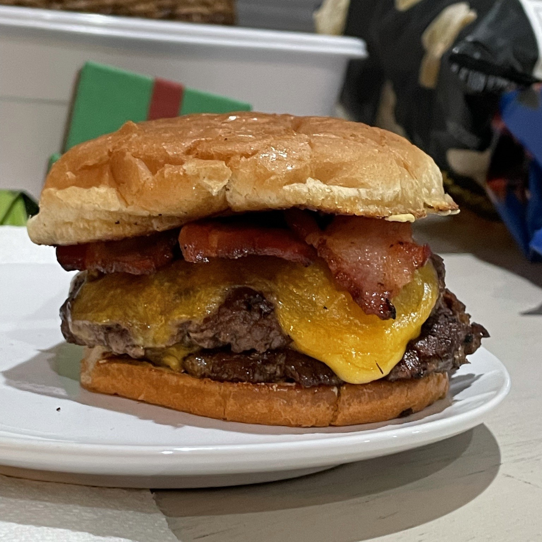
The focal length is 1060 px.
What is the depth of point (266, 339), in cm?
28.3
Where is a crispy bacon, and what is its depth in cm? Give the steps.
Position in the image: (365, 256)
Endpoints: (286, 212), (409, 281)
Size in pixels = √((409 − 286)² + (281 − 212)²) = 141 px
Physical size ≈ 3.8 cm
Distance from the camera = focal length × physical size / size in pixels = 1060 × 3.8 / 141 = 28.6 cm
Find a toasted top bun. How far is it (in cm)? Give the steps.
Position in the image: (233, 174)
Endpoints: (44, 187), (434, 164)
Size in pixels = √((434 − 44)² + (187 − 164)²) = 391 px
Physical size ≈ 10.3 cm
Distance from the camera = focal length × physical size / size in pixels = 1060 × 10.3 / 391 = 27.9 cm
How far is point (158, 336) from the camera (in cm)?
28.7
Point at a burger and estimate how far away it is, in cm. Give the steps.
Position in the image: (255, 268)
Endpoints: (31, 219), (486, 333)
Size in pixels = √((486 − 31)² + (333 − 219)²) = 469 px
Physical size ≈ 12.6 cm
Distance from the camera = focal length × physical size / size in pixels = 1060 × 12.6 / 469 = 28.5 cm
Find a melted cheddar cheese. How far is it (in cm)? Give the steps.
Position in the image: (291, 297)
Endpoints: (79, 291), (421, 324)
Size in pixels = √((421 − 79)² + (324 − 291)²) = 344 px
Physical size ≈ 9.3 cm
Distance from the camera = focal length × physical size / size in pixels = 1060 × 9.3 / 344 = 28.7 cm
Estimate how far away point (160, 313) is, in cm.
28.8
